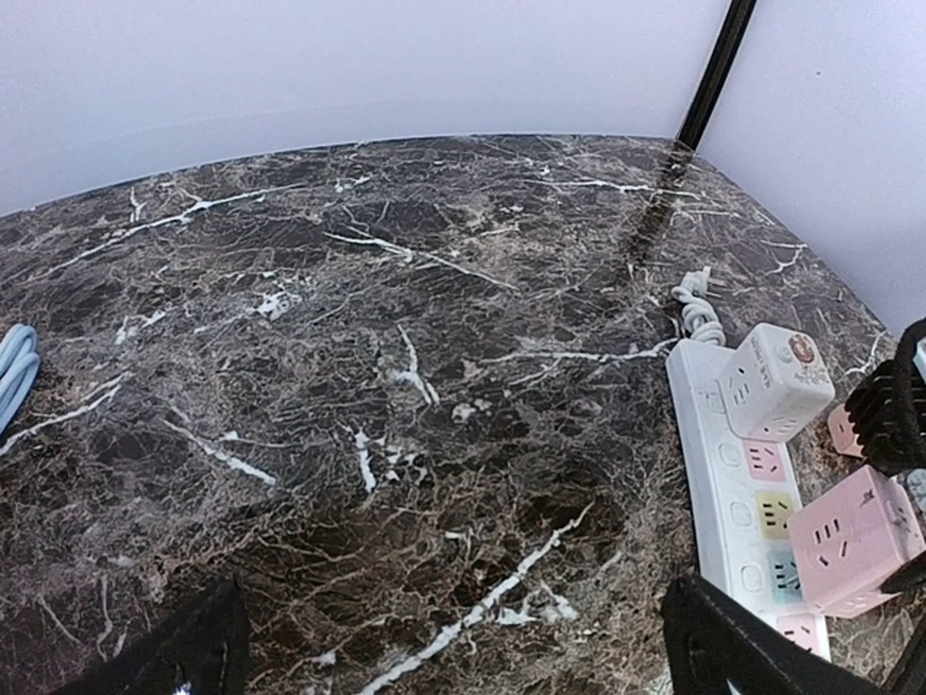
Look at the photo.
[request] Within the frame, could more equal-width items be lined up side by side to the right of the pink plug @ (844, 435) than to its left?
[reply] No.
[request] If the camera moved only as far as the pink plug is away, would it still fall short of the pink adapter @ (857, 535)?
[reply] No.
[request] If depth is the z coordinate along the optical axis, pointing away from the lens, is the depth of the pink adapter lower than that of the pink plug?
[reply] Yes.
[request] Would a gripper nudging the pink adapter straight to the image's vertical midline push it left or right?
[reply] Left.
[request] Is it false that the pink adapter sits left of the photo's centre?
[reply] Yes.
